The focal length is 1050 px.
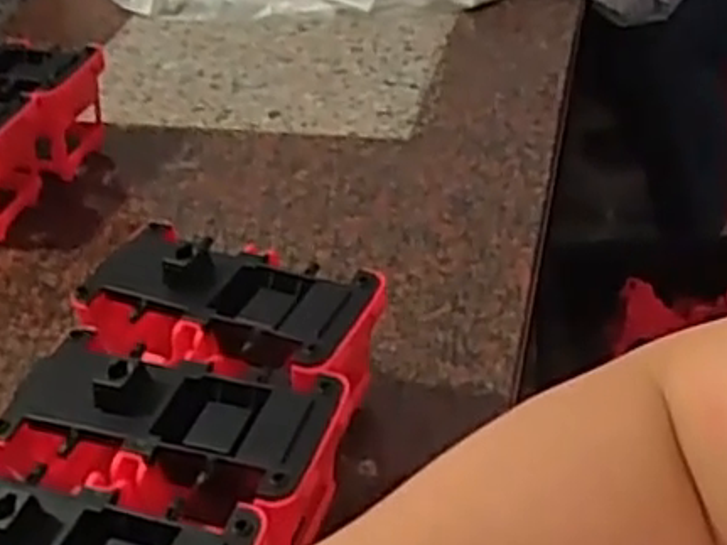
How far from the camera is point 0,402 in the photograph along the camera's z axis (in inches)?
25.02

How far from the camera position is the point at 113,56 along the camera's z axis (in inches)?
39.65

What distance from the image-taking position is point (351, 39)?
0.988m

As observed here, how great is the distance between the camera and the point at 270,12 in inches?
40.44

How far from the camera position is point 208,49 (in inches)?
39.11

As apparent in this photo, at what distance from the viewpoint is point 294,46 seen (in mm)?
984

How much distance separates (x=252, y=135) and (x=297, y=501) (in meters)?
0.465

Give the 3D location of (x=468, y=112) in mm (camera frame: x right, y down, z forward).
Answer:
(86, -132, 856)

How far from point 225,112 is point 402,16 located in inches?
8.85

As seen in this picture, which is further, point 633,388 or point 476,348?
point 476,348

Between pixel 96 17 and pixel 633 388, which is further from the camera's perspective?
pixel 96 17

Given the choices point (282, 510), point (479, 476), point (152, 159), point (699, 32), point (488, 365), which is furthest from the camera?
point (699, 32)

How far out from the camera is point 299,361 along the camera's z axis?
507mm

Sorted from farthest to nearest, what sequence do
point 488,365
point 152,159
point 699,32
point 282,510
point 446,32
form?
point 699,32
point 446,32
point 152,159
point 488,365
point 282,510

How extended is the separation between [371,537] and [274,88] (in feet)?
2.206

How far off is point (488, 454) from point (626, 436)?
0.043 meters

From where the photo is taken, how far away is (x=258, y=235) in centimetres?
74.8

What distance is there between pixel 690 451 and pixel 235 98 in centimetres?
66.7

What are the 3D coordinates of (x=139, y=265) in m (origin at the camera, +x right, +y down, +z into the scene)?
(-0.121, -0.004, 0.569)

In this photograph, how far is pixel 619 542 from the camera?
0.303 m

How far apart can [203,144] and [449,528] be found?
1.983ft

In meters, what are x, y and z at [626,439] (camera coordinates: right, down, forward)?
(0.079, 0.050, 0.321)
